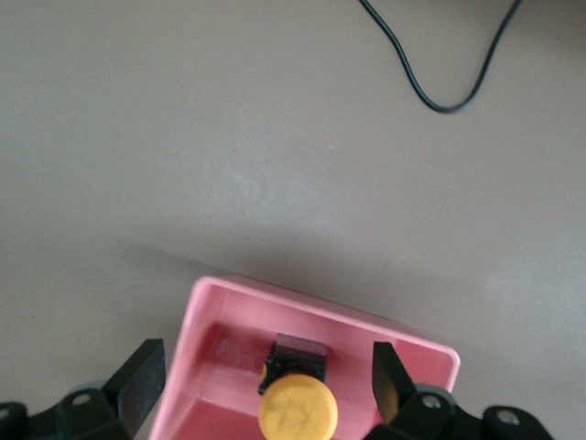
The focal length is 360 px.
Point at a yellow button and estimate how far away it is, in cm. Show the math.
Pixel: (298, 405)
Edge pixels: (260, 407), (336, 407)
Span in the image = 336 − 260 = 76 px
Physical span ≈ 3.7 cm
Distance from the camera = focal length × physical span / span in the image = 360 × 3.7 / 76 = 17.5 cm
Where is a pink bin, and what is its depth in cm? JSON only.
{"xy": [236, 313], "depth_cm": 25.0}
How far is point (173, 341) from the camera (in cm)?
25.1
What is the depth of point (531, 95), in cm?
25.7
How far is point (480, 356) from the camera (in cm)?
25.6
